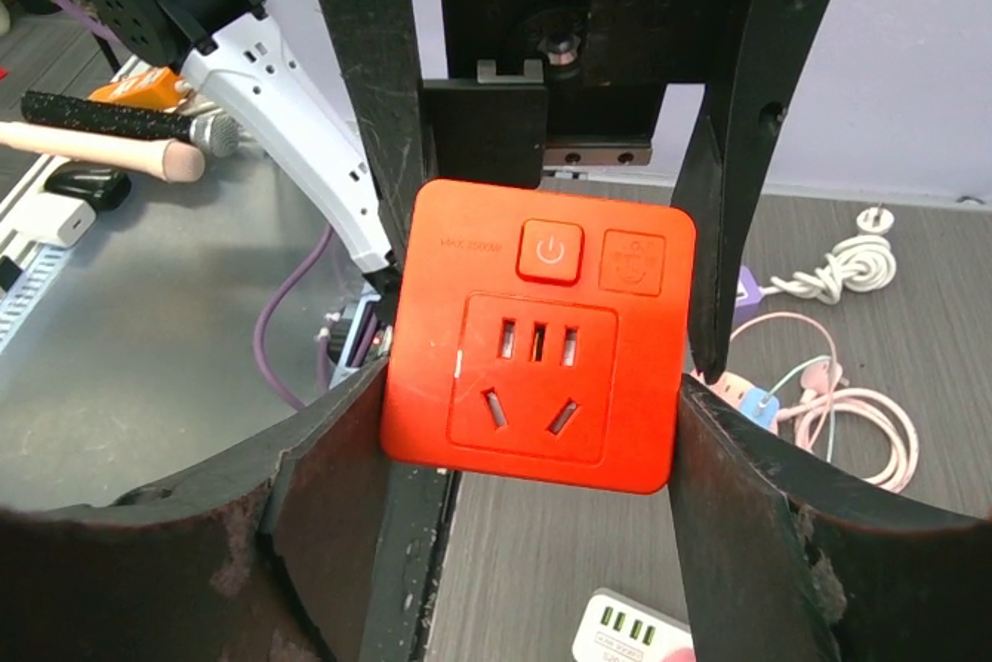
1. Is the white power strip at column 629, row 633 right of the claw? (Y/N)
Y
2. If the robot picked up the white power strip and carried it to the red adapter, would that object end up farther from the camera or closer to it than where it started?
closer
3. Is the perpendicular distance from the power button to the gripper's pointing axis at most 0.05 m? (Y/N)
Y
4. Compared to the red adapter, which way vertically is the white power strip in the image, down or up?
down
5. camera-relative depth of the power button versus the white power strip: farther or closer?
closer
